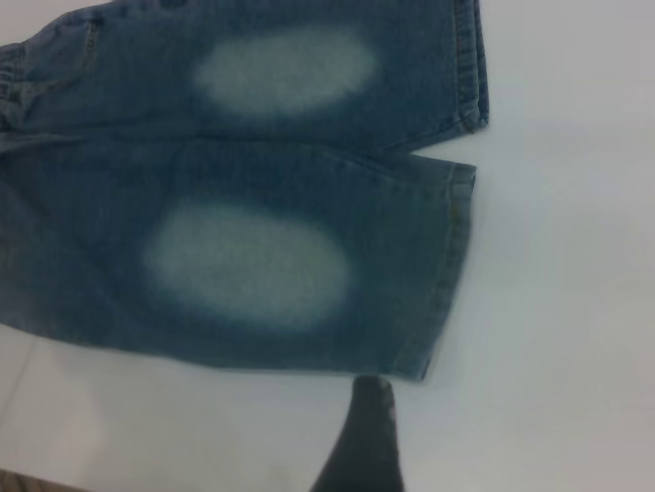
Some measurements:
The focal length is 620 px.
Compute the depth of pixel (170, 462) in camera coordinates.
approximately 0.46 metres

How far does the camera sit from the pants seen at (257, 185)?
approximately 0.52 metres

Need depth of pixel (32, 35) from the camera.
approximately 0.69 metres

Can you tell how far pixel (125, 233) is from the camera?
approximately 0.54 metres

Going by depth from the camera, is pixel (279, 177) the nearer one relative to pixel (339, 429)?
no

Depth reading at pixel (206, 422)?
approximately 0.46 metres

